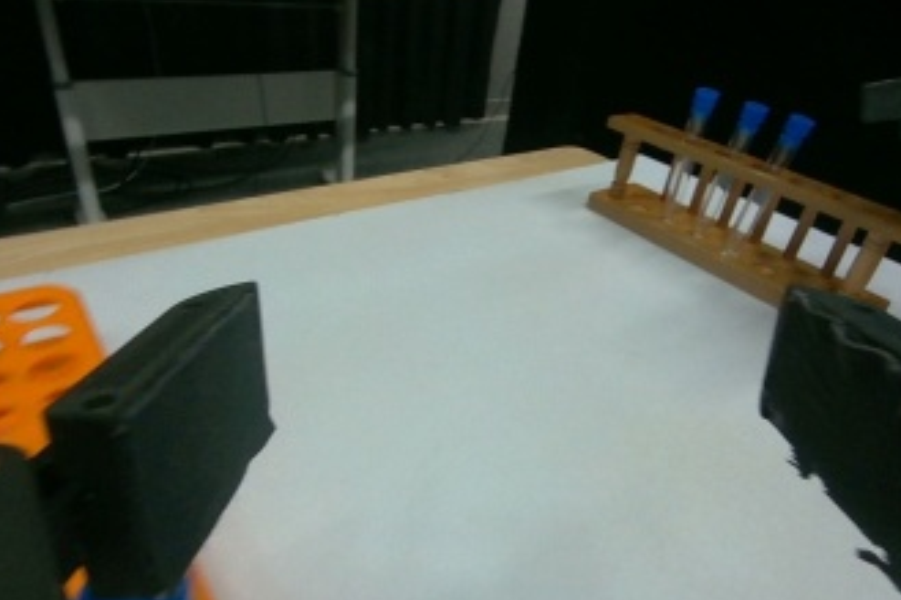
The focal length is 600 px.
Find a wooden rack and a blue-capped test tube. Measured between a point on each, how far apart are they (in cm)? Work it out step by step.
Wooden rack: pixel (759, 269), depth: about 45.1 cm
Blue-capped test tube: pixel (707, 94), depth: about 44.9 cm
Offset in the image plane: about 13.9 cm
Depth offset = 45.1 - 44.9 = 0.2 cm
Total distance = sqrt(offset in the image plane^2 + depth offset^2) = sqrt(13.9^2 + 0.2^2) = 13.9 cm
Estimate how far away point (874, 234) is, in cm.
38.1
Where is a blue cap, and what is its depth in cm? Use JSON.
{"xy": [795, 130], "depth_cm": 40.8}
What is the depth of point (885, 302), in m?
0.436
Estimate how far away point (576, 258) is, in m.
0.465
